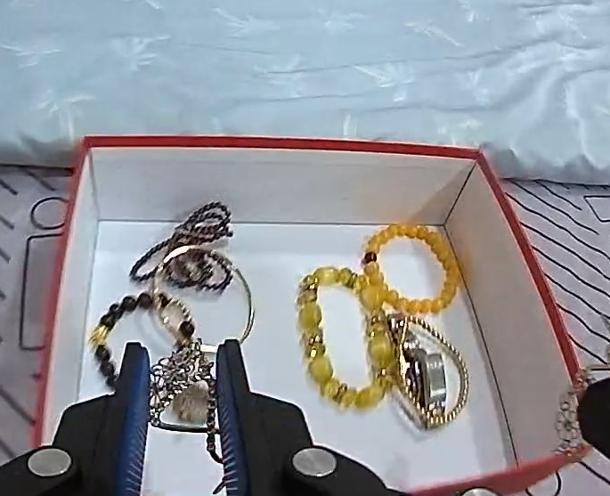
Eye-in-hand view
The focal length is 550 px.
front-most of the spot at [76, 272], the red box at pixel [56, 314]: The red box at pixel [56, 314]
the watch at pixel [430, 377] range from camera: 26.4 centimetres
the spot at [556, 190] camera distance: 40.8 centimetres
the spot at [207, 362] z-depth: 26.3 centimetres
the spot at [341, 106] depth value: 35.8 centimetres
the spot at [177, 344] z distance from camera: 26.3 centimetres
